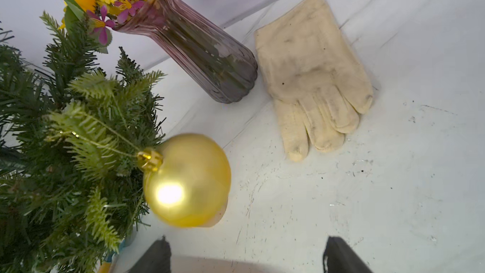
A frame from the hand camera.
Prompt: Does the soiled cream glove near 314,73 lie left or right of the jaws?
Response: Right

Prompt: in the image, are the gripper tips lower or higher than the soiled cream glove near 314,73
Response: Lower

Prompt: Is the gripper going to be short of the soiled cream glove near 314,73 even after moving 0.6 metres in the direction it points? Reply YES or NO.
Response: NO

